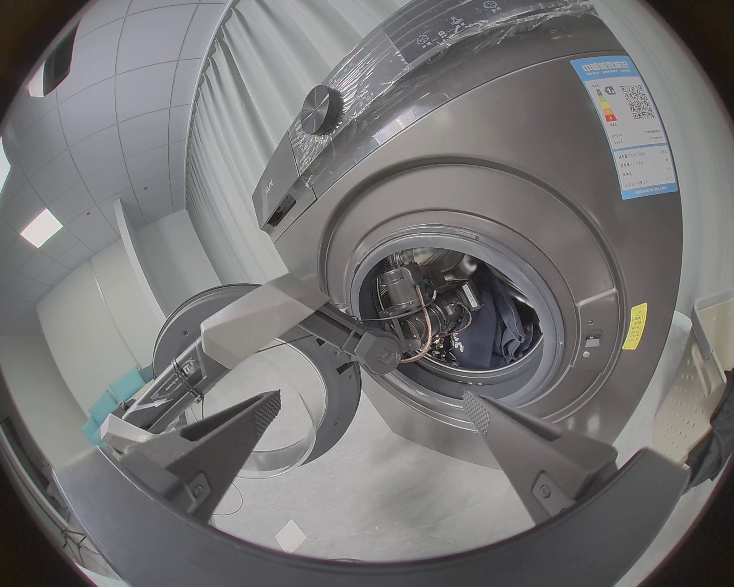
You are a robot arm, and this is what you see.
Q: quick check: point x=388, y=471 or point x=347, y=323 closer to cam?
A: point x=347, y=323
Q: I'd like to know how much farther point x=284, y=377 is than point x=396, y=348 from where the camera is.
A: about 0.095 meters
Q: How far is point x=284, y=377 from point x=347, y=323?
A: about 0.214 meters
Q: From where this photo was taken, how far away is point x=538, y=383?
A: about 0.194 meters
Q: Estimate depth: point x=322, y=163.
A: about 0.216 meters
